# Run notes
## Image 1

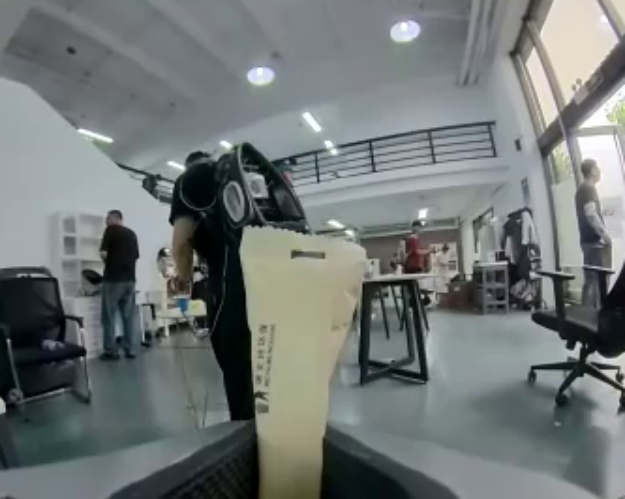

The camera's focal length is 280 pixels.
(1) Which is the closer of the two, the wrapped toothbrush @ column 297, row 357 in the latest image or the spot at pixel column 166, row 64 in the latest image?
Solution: wrapped toothbrush @ column 297, row 357 in the latest image
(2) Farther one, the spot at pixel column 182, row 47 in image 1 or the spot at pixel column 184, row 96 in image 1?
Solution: spot at pixel column 184, row 96 in image 1
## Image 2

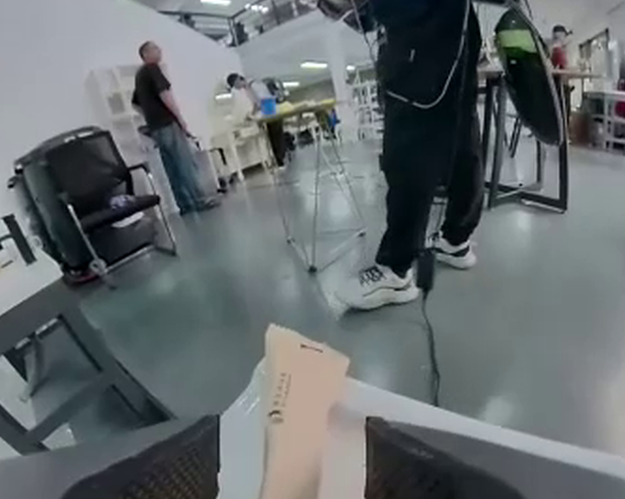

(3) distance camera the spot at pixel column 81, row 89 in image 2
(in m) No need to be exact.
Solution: 2.3
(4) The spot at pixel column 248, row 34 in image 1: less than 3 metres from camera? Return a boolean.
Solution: false
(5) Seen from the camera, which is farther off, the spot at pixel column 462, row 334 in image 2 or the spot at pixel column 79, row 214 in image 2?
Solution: spot at pixel column 79, row 214 in image 2
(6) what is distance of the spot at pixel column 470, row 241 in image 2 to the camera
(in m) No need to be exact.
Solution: 1.2
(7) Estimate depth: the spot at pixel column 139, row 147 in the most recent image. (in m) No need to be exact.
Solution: 2.9
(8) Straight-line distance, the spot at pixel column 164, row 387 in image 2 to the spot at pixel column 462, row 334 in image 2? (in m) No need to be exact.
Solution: 0.9
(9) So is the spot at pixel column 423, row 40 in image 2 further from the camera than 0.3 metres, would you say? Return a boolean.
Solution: true
